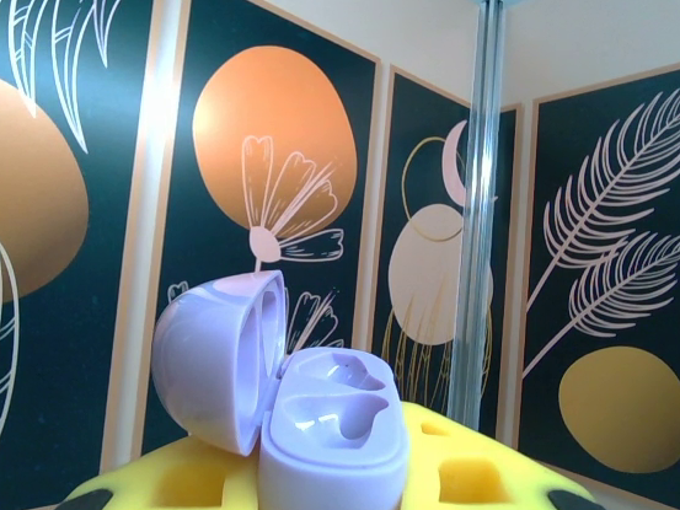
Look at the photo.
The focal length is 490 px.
the lilac case at (330, 434) compared to the metal post at (483, 182), nearer:
the lilac case
the dark wall panels at (41, 207) depth value:
19 in
viewer distance to the surface at (592, 336):
30 in
farther from lens, the surface at (392, 441) or the surface at (444, 211):
the surface at (444, 211)
the surface at (501, 139) camera depth:
36 in
depth of the surface at (365, 87):
30 in
the surface at (7, 476) compared to the surface at (620, 135), nearer:
the surface at (7, 476)
3D distance between the metal post at (483, 182) and the surface at (392, 441):
36 in
